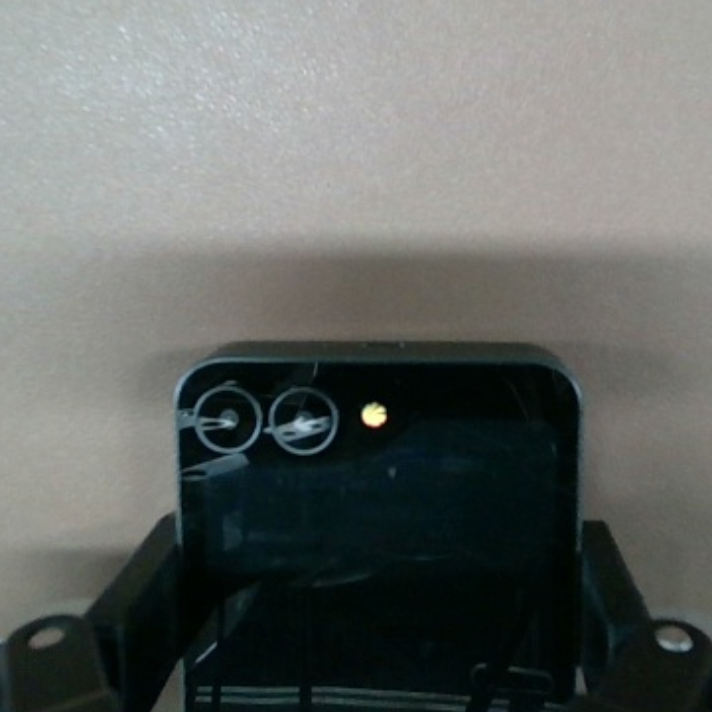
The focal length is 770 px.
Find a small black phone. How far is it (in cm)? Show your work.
Position in the image: (379, 517)
Edges: (180, 533), (578, 533)
Apparent span = 578 - 180 = 398 px
Real span ~ 7.0 cm
Depth = focal length * real span / apparent span = 770 * 7.0 / 398 = 13.5 cm
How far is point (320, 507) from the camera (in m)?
0.13
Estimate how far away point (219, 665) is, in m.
0.14
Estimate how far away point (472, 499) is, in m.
0.13
